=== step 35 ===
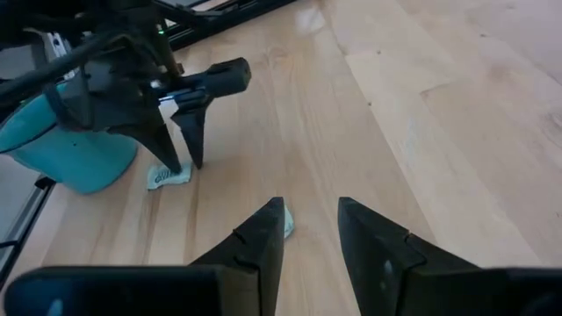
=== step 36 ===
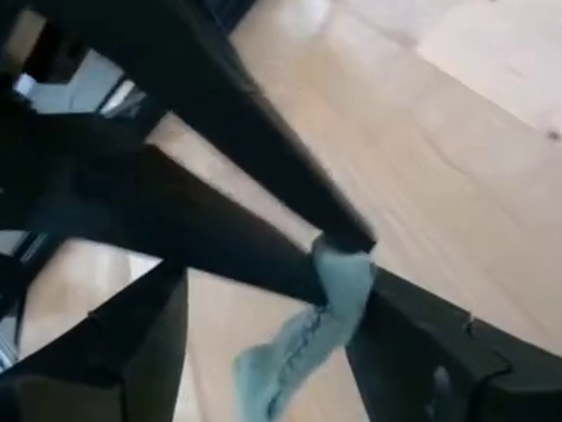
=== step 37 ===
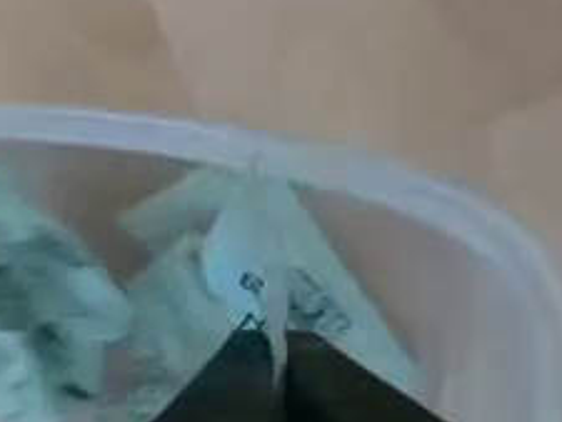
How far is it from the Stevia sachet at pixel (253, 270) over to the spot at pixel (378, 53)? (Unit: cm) 4.6 centimeters
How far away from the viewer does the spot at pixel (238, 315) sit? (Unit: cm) 15.4 centimeters
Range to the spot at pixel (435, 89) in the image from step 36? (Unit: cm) 23.3 centimeters
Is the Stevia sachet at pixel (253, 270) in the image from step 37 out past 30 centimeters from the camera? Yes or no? No
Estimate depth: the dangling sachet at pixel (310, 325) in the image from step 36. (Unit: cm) 9.3 centimeters
